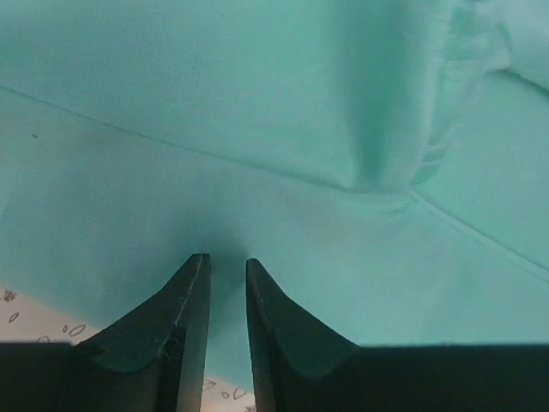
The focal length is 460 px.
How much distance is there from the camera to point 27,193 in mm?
140

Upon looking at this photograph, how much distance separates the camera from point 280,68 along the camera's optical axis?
0.457ft

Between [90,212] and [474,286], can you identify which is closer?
[90,212]

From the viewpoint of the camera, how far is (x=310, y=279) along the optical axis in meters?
0.165

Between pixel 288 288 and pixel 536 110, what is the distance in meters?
0.101

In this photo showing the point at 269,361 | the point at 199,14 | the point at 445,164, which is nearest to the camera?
the point at 269,361

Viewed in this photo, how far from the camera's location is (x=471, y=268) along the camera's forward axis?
17.4 centimetres

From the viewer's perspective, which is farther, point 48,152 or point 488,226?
point 488,226

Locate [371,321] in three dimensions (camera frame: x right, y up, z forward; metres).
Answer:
(0.036, -0.043, 0.175)

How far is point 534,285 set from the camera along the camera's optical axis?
179mm

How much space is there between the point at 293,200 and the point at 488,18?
7.9cm

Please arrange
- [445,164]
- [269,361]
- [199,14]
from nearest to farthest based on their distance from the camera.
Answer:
[269,361]
[199,14]
[445,164]

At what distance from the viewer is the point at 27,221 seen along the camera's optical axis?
0.467 ft

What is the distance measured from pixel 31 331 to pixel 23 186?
5.7 centimetres

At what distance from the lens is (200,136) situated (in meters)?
0.142

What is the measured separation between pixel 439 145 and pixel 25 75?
0.131 metres

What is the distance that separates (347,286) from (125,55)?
107 mm

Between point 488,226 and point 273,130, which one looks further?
point 488,226

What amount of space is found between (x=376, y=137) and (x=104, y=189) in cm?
8.8

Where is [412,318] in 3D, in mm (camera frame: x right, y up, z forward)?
(51, -42, 177)

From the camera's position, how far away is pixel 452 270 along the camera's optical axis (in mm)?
173

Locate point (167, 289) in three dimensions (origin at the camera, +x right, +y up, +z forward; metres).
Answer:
(-0.026, -0.020, 0.108)

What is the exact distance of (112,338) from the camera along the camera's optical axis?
0.255 feet
